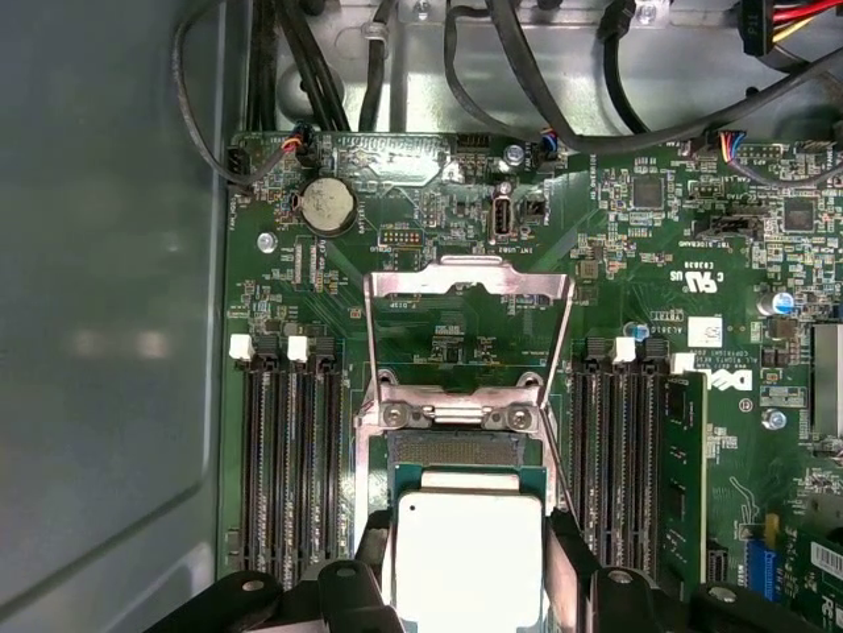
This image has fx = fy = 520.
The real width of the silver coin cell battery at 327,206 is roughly 2 cm.
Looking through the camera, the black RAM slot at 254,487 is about 20 cm away.
